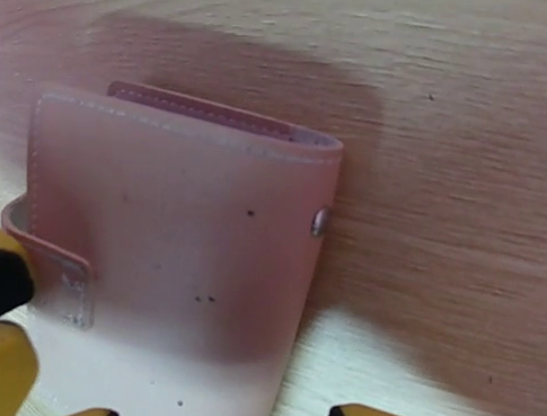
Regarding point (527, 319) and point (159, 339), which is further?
point (159, 339)

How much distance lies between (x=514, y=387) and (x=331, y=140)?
2.88 inches

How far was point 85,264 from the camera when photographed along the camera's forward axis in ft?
0.370

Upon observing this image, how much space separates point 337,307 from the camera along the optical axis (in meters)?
0.116

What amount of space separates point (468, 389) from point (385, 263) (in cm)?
3.9

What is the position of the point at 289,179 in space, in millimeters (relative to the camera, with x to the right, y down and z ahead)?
(3, -5, 94)

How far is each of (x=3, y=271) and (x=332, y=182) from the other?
0.083 meters

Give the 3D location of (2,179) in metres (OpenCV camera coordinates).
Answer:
(-0.119, -0.012, 0.185)

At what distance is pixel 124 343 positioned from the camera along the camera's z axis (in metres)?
0.119

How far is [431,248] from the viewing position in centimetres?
10.1

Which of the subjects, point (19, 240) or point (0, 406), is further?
point (19, 240)

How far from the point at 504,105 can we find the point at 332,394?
0.084 metres

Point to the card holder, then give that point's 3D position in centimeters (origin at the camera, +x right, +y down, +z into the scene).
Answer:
[182,270], at (-2.0, 1.4, 10.4)

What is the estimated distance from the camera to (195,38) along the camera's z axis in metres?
0.122

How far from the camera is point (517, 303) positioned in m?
0.093

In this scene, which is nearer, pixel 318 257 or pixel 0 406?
pixel 0 406

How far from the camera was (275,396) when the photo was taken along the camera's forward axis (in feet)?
0.400

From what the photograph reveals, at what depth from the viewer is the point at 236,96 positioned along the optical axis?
11.9 cm
